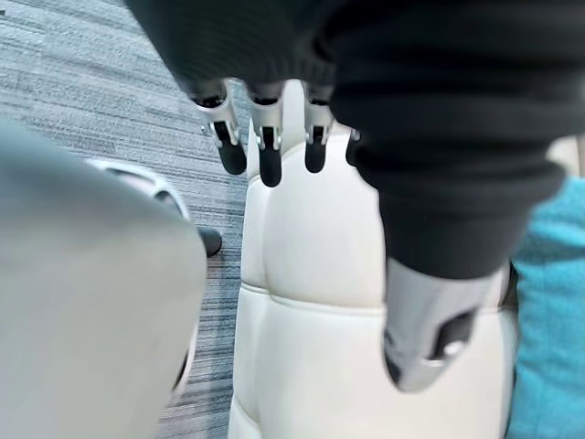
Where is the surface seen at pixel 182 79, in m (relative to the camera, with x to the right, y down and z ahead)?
(-0.036, -0.045, 0.084)

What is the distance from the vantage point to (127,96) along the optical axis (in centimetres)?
57.1

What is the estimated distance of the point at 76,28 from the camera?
54.7cm

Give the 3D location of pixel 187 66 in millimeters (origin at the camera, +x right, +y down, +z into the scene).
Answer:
(-31, -44, 76)

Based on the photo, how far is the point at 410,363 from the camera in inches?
3.31

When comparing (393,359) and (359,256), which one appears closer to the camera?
(393,359)

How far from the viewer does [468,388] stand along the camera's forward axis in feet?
1.067

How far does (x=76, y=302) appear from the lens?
0.135m

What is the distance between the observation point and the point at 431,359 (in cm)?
8.1

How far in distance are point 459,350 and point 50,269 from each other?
0.166m

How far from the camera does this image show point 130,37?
587 millimetres

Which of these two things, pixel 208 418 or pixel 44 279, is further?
pixel 208 418

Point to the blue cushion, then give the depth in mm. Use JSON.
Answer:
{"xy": [553, 320], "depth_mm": 331}

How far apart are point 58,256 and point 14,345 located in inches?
1.54

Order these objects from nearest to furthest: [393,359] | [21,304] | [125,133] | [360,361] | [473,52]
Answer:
[473,52] → [393,359] → [21,304] → [360,361] → [125,133]

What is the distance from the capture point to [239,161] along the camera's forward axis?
157mm

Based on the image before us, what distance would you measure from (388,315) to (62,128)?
0.683 m

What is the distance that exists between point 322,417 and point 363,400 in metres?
0.045
